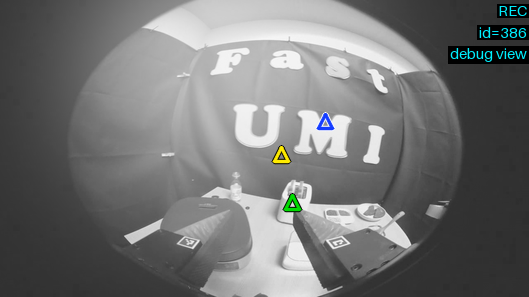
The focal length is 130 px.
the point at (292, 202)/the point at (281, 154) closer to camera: the point at (292, 202)
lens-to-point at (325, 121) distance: 73.5 cm
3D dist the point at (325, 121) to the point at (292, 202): 56.5 cm
